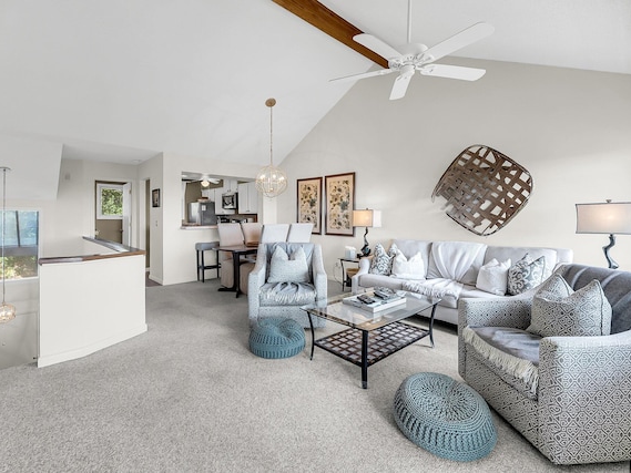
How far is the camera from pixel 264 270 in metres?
3.36

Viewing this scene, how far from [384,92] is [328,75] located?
0.90m

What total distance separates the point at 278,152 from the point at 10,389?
5.13 meters

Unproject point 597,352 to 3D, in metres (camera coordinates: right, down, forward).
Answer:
(1.29, 0.53, 1.46)

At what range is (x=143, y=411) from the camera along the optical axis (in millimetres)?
1857

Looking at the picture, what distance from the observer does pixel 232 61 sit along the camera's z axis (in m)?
3.94

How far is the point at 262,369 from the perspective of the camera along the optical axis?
2.40 meters

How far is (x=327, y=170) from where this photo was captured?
18.6 feet

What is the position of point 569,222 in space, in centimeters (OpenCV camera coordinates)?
(270, -15, 339)

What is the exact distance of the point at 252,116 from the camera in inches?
200

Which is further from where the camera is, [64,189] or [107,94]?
[64,189]

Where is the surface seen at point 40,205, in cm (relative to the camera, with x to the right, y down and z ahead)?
(-470, -53, 523)

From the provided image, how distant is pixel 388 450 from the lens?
1.59 meters

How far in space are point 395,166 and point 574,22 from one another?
2.46m

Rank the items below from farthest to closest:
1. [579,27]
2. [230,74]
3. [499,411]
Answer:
[230,74], [579,27], [499,411]

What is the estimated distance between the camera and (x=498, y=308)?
219 centimetres

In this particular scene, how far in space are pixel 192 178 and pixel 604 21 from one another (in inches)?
246

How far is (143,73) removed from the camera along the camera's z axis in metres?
3.60

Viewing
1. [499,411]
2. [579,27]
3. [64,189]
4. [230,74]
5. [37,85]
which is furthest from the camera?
[64,189]

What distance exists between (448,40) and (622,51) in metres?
1.88

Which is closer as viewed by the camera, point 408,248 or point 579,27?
point 579,27

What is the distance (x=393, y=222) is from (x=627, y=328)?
125 inches

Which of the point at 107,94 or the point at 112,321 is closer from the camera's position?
the point at 112,321
